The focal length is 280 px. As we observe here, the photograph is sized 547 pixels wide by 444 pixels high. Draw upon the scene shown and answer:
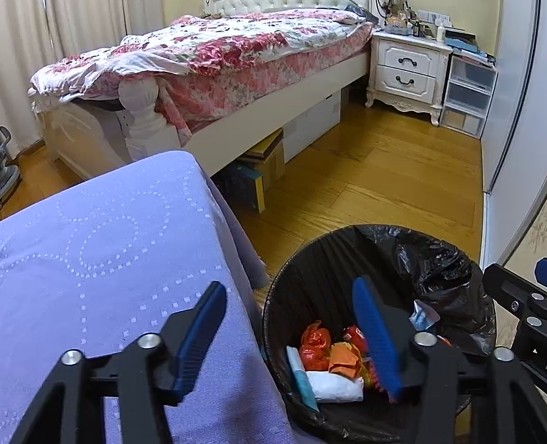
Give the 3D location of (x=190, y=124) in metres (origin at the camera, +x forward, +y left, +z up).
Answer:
(0.713, 0.228, 0.262)

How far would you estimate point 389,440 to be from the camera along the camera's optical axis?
0.181m

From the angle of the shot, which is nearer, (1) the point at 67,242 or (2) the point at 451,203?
(1) the point at 67,242

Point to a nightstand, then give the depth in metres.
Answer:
[410, 67], 1.477 metres

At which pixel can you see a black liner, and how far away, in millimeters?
[438,260], 327 millimeters

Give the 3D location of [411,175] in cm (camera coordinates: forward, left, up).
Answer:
(124.5, -66.9, 22.6)

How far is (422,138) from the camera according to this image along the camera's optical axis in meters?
1.508

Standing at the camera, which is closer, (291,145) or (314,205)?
(314,205)

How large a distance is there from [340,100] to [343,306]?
1.515 metres

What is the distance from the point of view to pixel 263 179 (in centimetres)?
113.7

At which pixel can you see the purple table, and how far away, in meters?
(78, 274), 0.178 meters

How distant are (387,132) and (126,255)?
1.681 metres

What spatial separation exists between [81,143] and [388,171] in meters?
1.460

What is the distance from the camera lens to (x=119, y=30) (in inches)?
85.02

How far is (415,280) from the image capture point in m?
0.327

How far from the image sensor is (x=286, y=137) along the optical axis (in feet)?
4.045

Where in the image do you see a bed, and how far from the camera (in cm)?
(212, 58), 65.8 cm

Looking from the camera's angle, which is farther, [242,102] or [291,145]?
[291,145]

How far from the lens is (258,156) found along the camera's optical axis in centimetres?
104.0

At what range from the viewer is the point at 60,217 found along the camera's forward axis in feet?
0.759

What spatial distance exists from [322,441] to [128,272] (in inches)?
9.04
